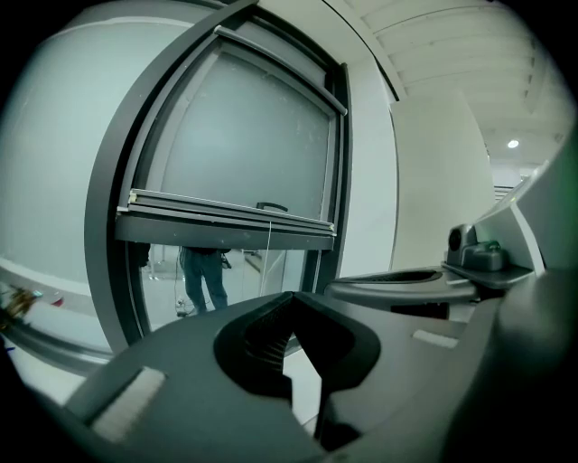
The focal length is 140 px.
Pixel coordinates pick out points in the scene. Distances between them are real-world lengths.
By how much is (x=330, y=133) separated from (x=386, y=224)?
71.2 centimetres

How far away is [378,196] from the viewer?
2.348ft

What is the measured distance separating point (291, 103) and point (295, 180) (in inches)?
18.80

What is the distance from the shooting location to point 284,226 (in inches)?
24.52

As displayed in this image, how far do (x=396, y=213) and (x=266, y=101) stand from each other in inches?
36.48

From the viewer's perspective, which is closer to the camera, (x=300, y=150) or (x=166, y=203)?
(x=166, y=203)

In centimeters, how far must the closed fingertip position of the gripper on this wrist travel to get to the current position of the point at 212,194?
55.2

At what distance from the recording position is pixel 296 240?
26.95 inches

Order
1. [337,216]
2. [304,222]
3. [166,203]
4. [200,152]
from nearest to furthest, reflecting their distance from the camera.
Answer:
[166,203], [200,152], [304,222], [337,216]

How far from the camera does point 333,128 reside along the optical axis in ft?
2.677

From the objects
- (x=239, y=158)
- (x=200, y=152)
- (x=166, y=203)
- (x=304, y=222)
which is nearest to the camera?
(x=166, y=203)

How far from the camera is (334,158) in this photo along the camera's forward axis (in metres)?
0.826

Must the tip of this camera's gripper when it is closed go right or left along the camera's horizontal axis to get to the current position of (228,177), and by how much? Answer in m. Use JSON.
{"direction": "left", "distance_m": 0.270}

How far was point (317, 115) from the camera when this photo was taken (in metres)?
0.750

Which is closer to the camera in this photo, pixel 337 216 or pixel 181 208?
pixel 181 208

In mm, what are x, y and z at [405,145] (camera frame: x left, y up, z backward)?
(-673, 487, -584)

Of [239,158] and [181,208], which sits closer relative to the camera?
[181,208]

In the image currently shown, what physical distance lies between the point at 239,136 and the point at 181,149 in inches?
10.04

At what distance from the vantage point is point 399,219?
2.071 feet

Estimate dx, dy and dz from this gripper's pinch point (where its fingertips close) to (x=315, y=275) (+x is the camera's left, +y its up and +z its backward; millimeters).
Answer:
(-177, -287, -838)

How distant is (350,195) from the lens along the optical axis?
0.836 m

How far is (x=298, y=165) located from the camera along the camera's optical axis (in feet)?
2.362

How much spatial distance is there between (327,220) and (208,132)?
792 mm

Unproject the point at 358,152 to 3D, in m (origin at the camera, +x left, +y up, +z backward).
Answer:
(-0.459, 0.513, -0.799)

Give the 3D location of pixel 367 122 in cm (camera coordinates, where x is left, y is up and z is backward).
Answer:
(-54.0, 74.3, -74.1)

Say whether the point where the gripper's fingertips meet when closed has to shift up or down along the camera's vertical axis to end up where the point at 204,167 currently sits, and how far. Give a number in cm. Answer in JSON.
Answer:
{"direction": "up", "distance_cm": 30.1}

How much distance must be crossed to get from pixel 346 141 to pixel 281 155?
0.509 m
